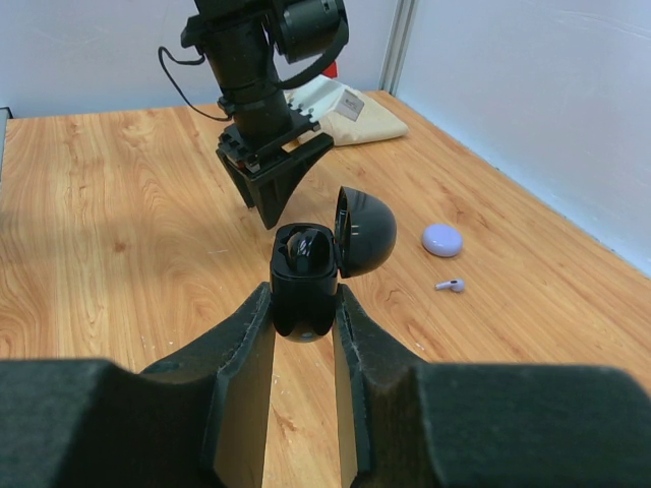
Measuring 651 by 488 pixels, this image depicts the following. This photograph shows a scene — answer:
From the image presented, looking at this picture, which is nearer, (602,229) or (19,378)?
(19,378)

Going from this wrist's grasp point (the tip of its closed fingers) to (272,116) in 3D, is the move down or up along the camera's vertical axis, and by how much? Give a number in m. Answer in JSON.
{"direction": "up", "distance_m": 0.140}

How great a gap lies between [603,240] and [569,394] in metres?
0.675

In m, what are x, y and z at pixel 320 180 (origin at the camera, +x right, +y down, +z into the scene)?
(-0.002, -0.089, 0.581)

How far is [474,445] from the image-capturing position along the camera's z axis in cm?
3.0

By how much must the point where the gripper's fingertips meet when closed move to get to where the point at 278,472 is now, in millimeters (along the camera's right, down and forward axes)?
(-26, 147, 134)

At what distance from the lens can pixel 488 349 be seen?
0.390m

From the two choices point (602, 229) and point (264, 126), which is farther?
point (602, 229)

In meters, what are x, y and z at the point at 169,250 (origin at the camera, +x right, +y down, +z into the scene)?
(-0.169, 0.010, 0.435)

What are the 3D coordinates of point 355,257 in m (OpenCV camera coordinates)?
(0.010, 0.005, 0.115)

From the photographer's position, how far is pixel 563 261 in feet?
1.674

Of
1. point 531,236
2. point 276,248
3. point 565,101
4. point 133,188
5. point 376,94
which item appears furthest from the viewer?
point 376,94

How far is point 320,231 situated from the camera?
0.125 meters

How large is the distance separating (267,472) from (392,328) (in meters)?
0.175

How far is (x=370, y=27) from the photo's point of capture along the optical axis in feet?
2.669

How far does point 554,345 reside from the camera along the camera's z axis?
40.5cm

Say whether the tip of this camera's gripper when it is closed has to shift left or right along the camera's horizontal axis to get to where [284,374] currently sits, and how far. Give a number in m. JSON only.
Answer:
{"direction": "left", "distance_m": 0.027}

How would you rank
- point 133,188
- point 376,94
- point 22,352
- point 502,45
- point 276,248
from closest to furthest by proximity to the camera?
1. point 276,248
2. point 22,352
3. point 133,188
4. point 502,45
5. point 376,94

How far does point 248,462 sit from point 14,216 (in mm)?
492

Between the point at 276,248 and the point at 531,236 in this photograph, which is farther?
the point at 531,236

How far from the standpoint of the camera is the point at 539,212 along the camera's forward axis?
0.593 m

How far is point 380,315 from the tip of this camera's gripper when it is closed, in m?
0.270

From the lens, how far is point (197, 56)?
0.688 meters

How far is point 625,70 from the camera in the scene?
19.96 inches

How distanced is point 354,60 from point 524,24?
342 mm

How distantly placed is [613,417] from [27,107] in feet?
2.647

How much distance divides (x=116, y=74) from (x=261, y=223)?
403 mm
